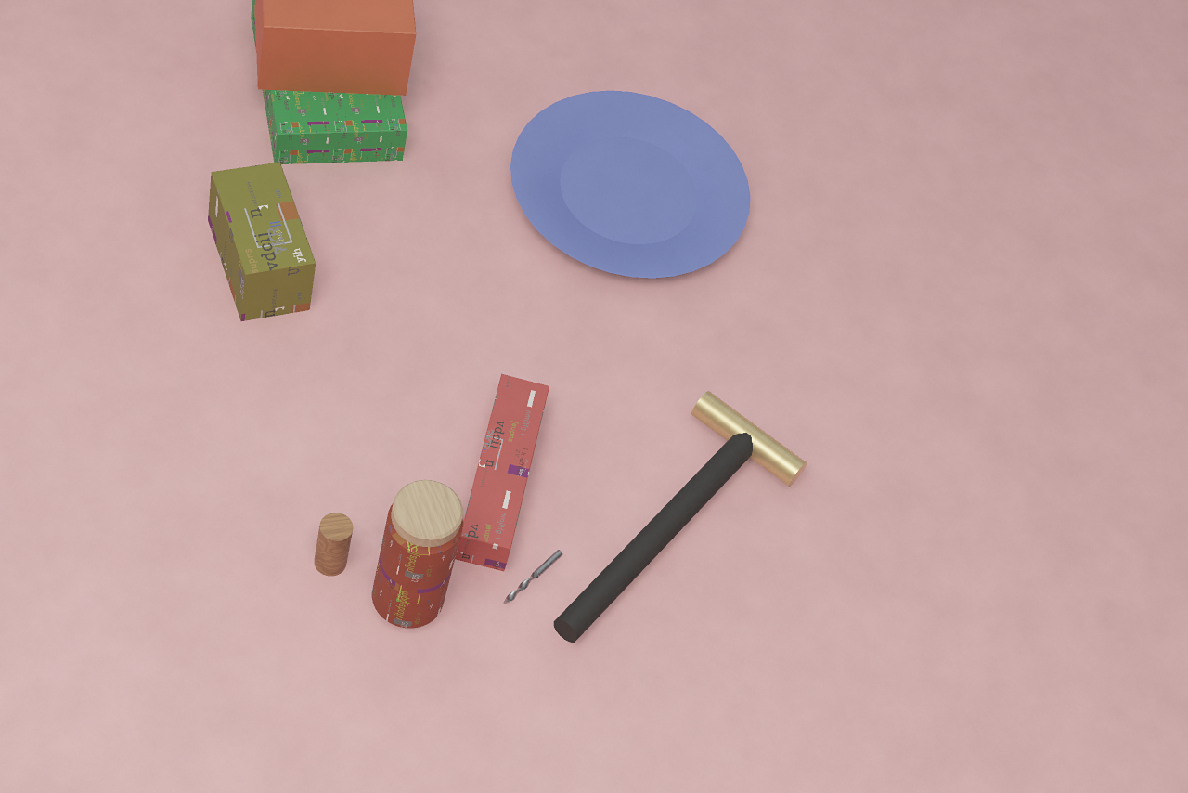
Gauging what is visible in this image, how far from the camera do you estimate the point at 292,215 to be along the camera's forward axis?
198.1 centimetres

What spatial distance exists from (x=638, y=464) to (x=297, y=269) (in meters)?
0.345

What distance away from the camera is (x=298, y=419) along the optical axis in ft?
6.369

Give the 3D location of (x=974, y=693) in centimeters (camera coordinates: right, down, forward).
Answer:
(32.5, 25.3, 190.7)

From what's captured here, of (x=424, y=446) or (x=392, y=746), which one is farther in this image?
(x=424, y=446)

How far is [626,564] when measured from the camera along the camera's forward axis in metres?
1.887

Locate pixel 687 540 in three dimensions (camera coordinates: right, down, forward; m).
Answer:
(0.081, 0.126, 1.943)

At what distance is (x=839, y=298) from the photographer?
2.135 m

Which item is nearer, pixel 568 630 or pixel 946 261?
pixel 568 630

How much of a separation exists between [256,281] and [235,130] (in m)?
0.232

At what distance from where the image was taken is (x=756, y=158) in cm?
222.1

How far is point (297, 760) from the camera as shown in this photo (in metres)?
1.755

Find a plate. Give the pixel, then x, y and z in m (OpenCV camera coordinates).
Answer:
(630,184), at (0.036, -0.206, 2.165)

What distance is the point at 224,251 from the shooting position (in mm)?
2003

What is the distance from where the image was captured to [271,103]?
2094mm

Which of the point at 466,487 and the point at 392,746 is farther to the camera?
the point at 466,487

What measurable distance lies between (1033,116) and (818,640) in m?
0.705

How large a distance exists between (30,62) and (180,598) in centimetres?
60.1
